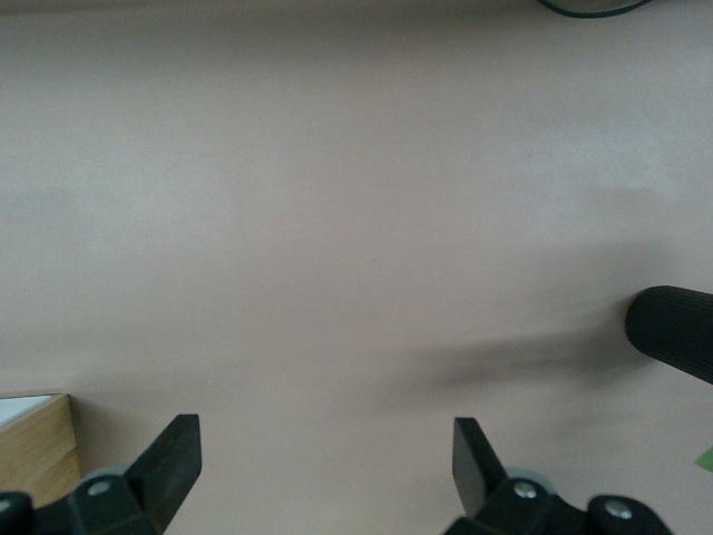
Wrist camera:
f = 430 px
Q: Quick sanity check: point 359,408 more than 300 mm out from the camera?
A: Yes
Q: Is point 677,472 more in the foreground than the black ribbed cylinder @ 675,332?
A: No
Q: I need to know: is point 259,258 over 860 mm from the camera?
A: No
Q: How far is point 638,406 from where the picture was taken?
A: 590 mm
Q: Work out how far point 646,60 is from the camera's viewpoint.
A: 545 mm
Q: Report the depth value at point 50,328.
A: 572 mm
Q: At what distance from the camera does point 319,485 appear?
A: 598 mm
